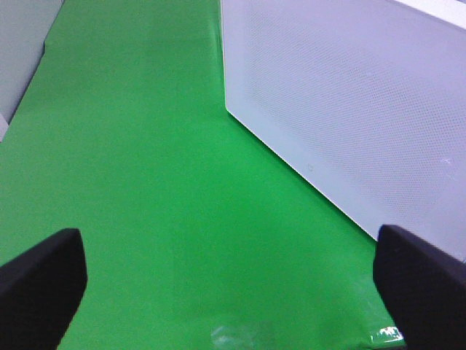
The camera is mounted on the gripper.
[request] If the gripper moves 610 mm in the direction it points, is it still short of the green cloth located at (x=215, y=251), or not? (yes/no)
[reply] No
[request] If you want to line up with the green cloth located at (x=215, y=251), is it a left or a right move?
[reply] To line up with the green cloth located at (x=215, y=251), the gripper must shift left.
